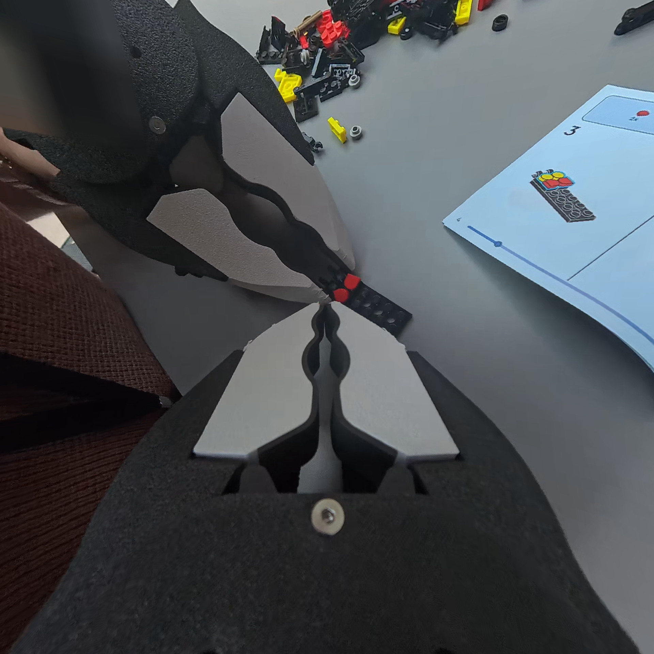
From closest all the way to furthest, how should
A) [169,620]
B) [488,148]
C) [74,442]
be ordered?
[169,620], [74,442], [488,148]

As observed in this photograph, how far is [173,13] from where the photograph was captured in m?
0.100

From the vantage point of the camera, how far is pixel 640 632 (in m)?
0.099

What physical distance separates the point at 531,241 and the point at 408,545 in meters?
0.136

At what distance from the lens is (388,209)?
0.539ft

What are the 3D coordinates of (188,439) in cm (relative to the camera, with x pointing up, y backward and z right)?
(-2.7, -6.6, -3.3)

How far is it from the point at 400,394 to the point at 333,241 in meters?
0.089

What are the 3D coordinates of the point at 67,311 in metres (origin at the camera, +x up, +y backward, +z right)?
(0.009, -0.159, -0.151)

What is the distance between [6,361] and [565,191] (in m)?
0.260

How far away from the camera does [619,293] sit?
10.3 centimetres

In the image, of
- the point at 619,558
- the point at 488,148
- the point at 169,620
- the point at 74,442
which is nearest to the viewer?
the point at 169,620

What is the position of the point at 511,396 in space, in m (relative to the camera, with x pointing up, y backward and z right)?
(-0.032, -0.126, 0.085)

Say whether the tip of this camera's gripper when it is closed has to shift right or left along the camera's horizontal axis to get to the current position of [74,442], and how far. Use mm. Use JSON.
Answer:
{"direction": "left", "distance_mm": 119}

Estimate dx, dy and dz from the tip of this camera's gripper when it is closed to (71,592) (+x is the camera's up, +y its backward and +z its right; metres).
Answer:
(-0.052, 0.100, -0.040)

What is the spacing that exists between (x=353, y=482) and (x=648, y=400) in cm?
13.0

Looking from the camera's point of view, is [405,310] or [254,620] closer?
[254,620]

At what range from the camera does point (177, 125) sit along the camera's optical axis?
0.361 feet

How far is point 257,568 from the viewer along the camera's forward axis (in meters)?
0.043

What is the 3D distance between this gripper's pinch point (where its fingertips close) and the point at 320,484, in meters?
0.094

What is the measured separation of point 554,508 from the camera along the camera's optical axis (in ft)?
0.373

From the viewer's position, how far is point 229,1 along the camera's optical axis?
0.254m

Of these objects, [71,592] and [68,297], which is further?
[68,297]

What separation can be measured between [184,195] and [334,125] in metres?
0.117

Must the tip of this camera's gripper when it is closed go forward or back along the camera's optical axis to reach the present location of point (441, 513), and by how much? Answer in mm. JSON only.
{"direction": "back", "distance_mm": 93}

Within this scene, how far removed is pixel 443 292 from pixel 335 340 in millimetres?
76

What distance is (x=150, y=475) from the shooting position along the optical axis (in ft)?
0.192

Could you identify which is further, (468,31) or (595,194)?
(468,31)
